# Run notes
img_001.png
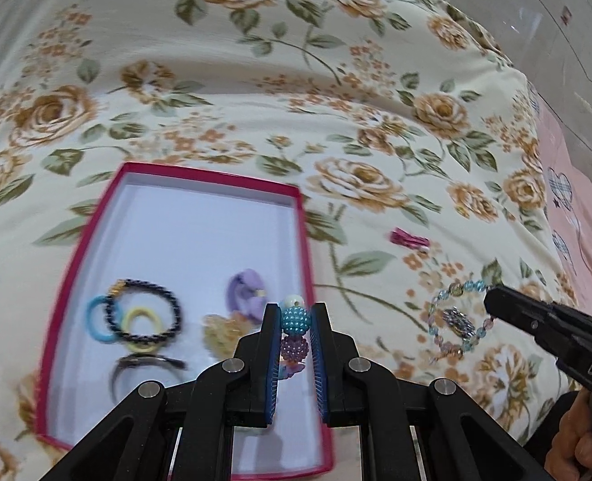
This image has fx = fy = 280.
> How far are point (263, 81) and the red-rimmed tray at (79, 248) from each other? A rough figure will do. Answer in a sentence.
That's roughly 43cm.
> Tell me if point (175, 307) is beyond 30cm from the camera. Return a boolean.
false
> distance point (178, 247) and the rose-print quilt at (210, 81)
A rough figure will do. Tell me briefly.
Roughly 35cm in a straight line.
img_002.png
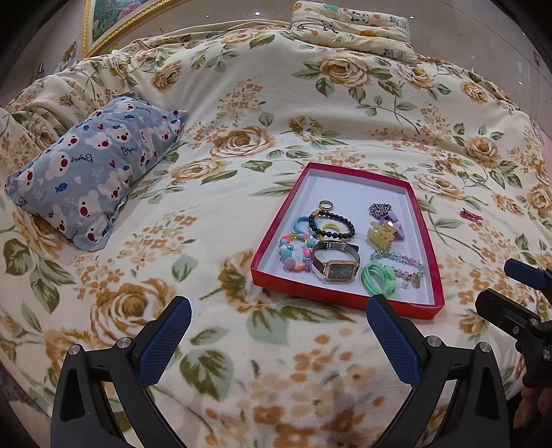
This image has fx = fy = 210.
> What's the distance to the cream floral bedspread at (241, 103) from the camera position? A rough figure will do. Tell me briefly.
About 54cm from the camera.
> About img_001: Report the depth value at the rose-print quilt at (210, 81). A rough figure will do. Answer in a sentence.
It's roughly 43cm from the lens.
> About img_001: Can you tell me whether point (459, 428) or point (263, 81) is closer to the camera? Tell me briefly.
Point (459, 428), by the look of it.
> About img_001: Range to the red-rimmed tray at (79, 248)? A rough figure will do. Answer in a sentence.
The depth is 19cm.
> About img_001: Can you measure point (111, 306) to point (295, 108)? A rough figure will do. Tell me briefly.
Looks like 45cm.
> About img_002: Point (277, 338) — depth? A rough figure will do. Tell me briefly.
18cm.
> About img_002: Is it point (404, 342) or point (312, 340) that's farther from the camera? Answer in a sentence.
That would be point (312, 340).
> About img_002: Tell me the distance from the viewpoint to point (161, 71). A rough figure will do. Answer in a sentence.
It's 52cm away.
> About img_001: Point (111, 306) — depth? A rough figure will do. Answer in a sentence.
The camera is 19cm from point (111, 306).
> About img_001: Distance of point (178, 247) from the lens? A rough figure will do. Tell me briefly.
Maybe 25cm.
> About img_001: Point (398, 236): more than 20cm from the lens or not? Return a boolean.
true
